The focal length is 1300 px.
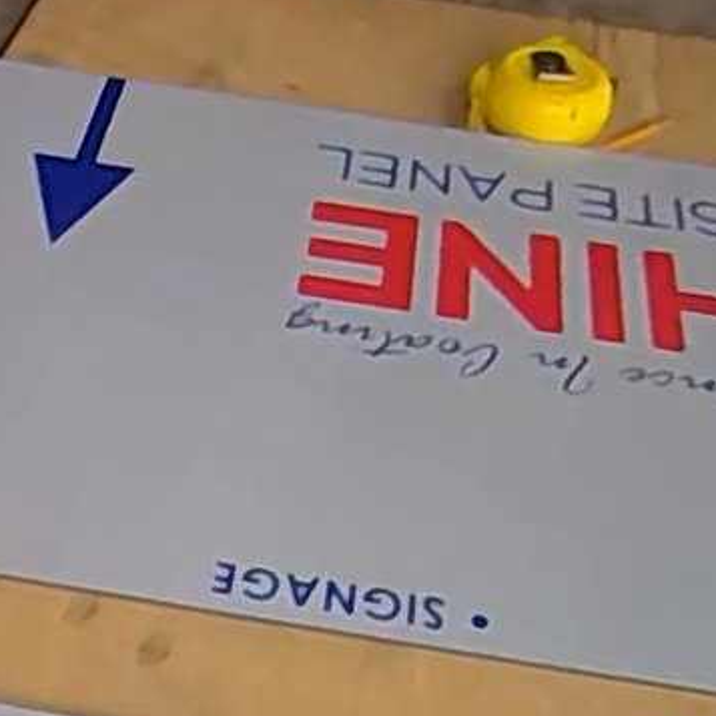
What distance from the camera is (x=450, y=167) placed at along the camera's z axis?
2.425 ft

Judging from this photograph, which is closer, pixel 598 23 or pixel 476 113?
pixel 476 113

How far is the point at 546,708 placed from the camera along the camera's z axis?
50.8 centimetres

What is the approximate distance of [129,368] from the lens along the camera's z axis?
0.67 metres

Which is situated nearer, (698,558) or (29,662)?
(29,662)

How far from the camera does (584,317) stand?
67.1cm

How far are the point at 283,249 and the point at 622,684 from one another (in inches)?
11.20

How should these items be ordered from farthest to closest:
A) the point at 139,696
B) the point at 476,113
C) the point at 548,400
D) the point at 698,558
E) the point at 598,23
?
the point at 598,23 > the point at 476,113 > the point at 698,558 > the point at 548,400 > the point at 139,696

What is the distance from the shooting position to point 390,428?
0.66 metres

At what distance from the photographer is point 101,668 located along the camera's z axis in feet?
1.64

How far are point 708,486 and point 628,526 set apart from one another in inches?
1.90

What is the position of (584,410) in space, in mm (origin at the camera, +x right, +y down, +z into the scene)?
(110, 25, 643)

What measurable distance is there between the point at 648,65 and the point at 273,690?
0.56 metres

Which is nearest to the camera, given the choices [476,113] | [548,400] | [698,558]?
[548,400]

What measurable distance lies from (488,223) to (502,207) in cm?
1.9

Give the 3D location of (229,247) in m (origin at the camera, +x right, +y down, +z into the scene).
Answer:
(-0.068, -0.058, 0.678)

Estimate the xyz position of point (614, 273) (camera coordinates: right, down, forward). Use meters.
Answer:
(0.136, -0.045, 0.703)

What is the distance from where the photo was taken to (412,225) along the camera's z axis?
27.70 inches

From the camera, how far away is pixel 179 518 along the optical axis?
69.4 cm

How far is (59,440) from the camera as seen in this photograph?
686mm

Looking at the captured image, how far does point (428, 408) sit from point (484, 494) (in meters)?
0.07

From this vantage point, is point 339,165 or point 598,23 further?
point 598,23

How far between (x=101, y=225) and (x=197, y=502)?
157 mm
